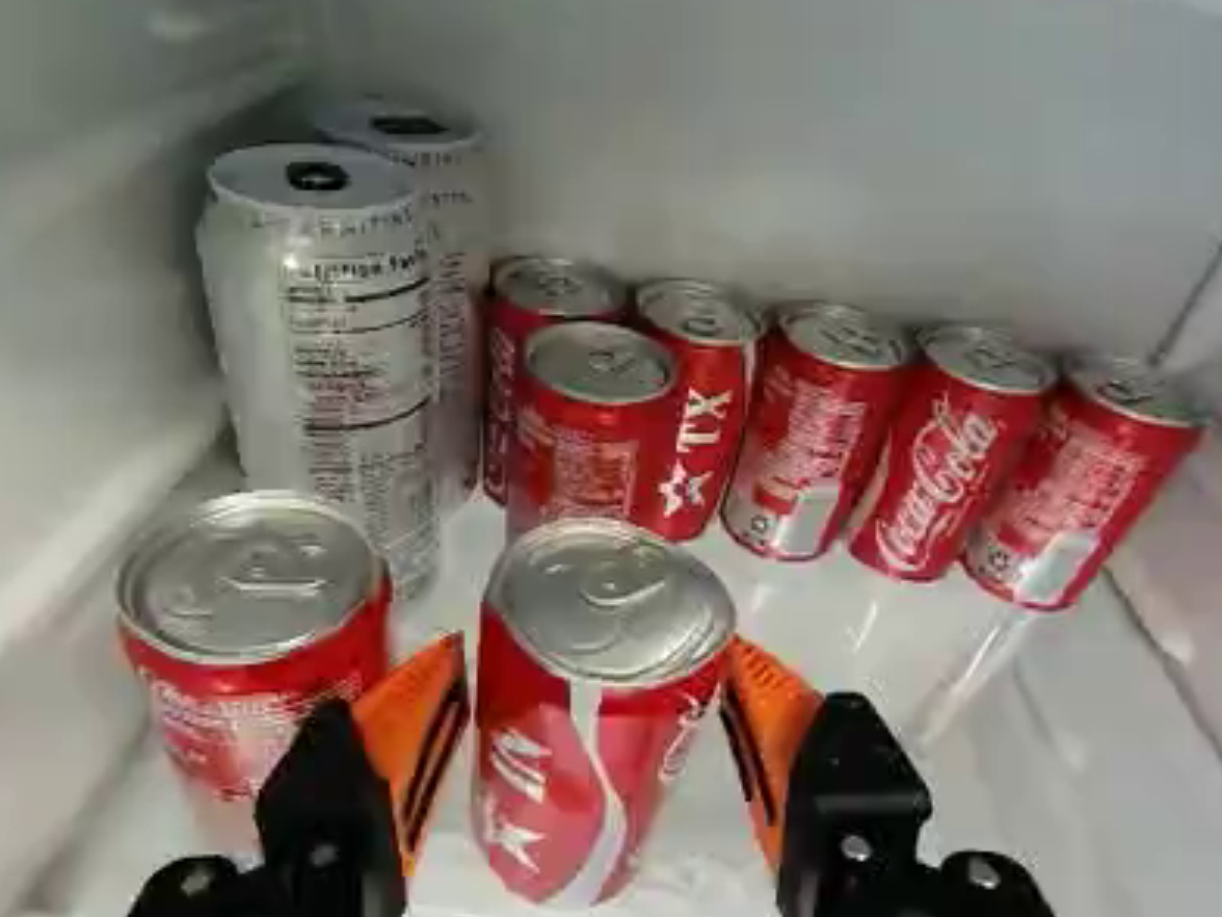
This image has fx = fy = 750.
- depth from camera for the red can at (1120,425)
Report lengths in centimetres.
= 27.8
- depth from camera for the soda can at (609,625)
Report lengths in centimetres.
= 16.5
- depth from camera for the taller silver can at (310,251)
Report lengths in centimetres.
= 18.8
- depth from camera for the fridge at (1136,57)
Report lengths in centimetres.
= 25.0
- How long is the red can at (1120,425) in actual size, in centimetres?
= 10.8
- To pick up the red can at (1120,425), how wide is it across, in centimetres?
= 5.0
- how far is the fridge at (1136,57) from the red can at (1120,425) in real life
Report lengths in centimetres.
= 12.6
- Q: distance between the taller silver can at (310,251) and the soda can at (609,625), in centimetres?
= 12.1
